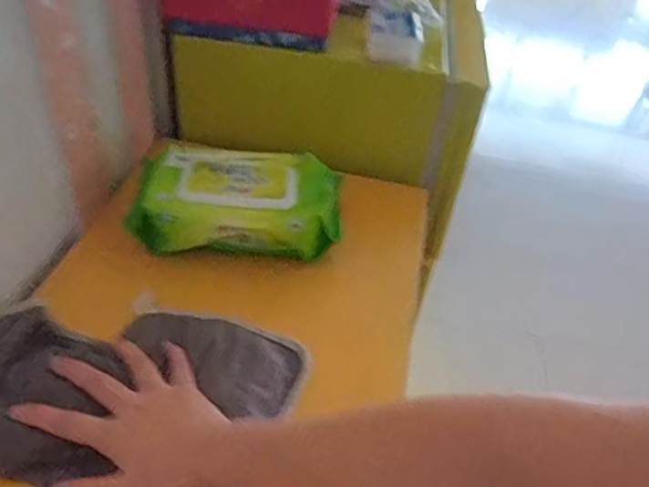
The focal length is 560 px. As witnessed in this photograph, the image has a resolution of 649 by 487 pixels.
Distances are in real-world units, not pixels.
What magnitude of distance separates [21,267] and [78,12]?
235 mm

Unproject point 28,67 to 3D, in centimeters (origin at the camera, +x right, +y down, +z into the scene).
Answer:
(-24.6, -14.6, 46.8)

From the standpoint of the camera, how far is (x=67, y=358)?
442 millimetres

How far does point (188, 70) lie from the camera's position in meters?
0.708

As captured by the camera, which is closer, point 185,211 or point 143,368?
point 143,368

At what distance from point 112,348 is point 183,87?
39.8 centimetres

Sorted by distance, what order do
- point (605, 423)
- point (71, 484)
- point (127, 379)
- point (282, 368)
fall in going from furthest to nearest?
1. point (282, 368)
2. point (127, 379)
3. point (71, 484)
4. point (605, 423)

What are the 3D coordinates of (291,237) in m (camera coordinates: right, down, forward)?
(-0.032, -0.006, 0.549)

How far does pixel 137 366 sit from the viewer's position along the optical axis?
44.2cm

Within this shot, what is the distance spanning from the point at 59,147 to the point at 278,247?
0.745 ft

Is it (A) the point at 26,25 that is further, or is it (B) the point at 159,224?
(B) the point at 159,224

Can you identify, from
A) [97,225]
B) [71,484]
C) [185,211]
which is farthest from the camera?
[97,225]

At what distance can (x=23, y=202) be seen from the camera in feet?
1.611

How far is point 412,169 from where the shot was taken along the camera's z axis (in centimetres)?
83.3

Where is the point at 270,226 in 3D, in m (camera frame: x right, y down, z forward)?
(-0.052, -0.016, 0.538)

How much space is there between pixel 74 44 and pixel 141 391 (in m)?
0.321

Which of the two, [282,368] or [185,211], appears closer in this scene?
[282,368]

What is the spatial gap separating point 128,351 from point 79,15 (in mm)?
307

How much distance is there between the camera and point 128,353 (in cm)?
45.2

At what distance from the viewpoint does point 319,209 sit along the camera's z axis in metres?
0.566

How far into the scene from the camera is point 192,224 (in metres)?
0.540

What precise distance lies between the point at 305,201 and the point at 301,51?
209 mm

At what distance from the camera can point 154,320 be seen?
1.592 ft
